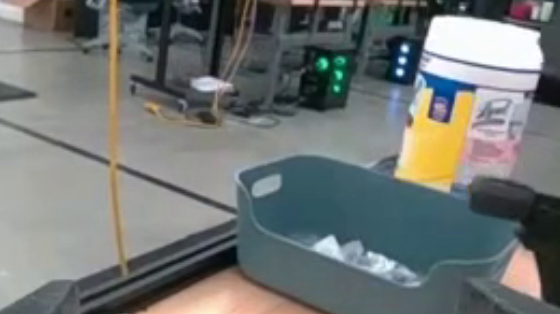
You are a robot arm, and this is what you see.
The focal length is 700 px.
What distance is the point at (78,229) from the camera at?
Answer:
2.453 m
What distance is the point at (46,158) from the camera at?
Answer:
3.082 m
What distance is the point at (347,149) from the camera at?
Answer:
4.041 m
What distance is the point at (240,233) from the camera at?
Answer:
0.526 m
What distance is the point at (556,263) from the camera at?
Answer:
0.406 m
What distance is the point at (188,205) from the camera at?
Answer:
2.880 m
